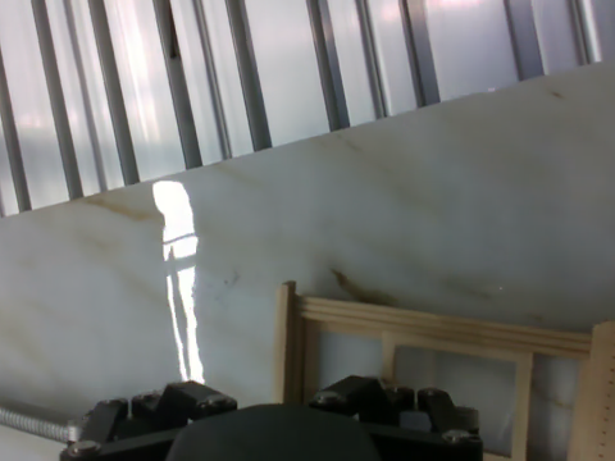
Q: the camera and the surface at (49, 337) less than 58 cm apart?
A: Yes
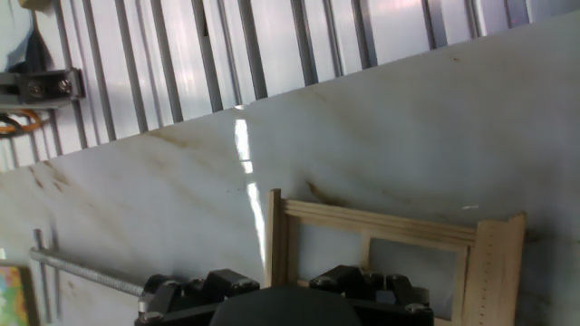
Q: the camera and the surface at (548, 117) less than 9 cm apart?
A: No
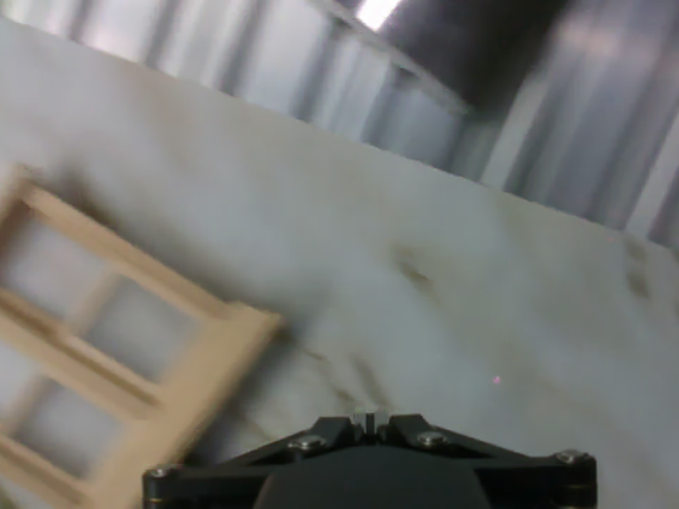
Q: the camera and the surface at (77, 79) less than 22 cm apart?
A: No
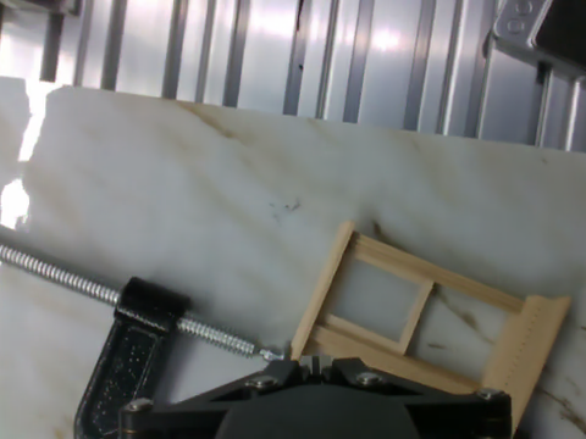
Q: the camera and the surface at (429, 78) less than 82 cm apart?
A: Yes
